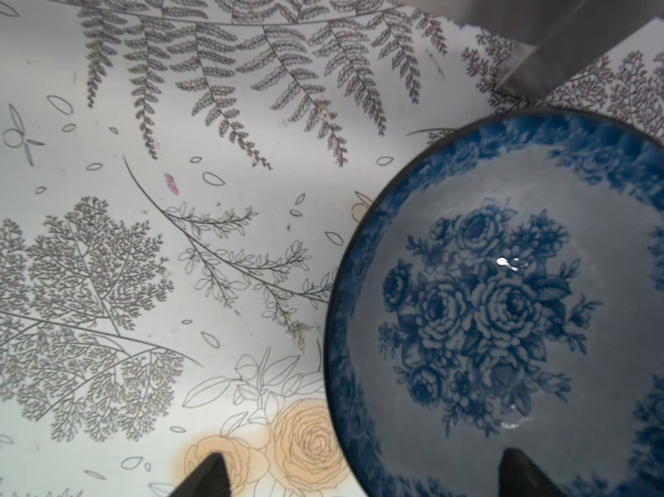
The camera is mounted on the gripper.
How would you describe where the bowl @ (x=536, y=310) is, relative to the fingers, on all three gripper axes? I'd say 66 millimetres to the right, 15 millimetres up and 52 millimetres forward.
